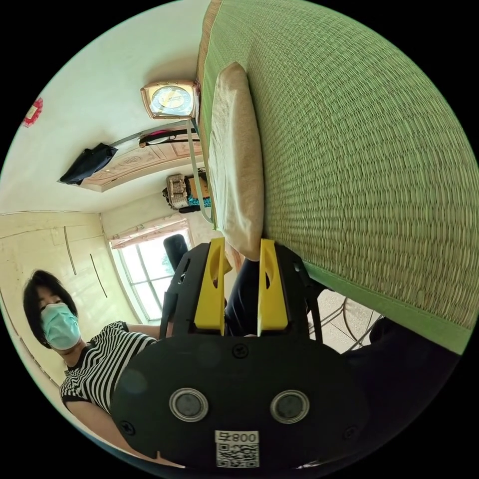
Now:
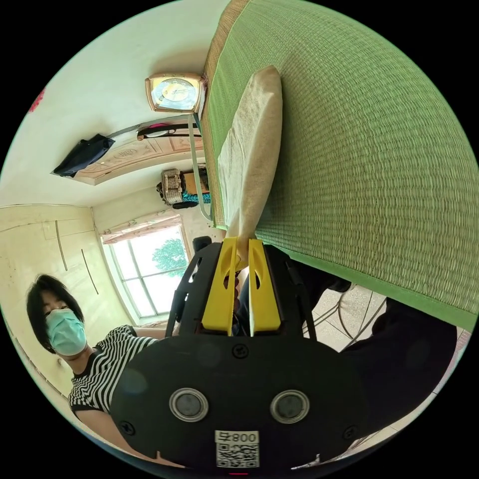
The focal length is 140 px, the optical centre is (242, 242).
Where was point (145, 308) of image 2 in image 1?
[154, 311]
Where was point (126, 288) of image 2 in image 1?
[135, 291]
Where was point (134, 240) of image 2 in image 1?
[142, 244]
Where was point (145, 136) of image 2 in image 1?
[147, 143]
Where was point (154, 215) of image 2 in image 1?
[161, 219]
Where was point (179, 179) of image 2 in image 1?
[184, 184]
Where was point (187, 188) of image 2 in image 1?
[192, 192]
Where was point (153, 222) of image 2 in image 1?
[160, 226]
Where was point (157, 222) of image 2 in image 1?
[164, 227]
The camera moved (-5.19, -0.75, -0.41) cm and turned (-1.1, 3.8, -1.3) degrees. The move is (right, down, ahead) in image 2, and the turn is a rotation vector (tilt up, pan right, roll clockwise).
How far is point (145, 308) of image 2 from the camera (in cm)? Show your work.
Same point in image 1: (154, 311)
Lens distortion: too large to triangulate
Depth ≈ 313.2 cm
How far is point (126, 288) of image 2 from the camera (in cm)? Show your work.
Same point in image 1: (135, 291)
Lens distortion: too large to triangulate
Depth ≈ 284.3 cm
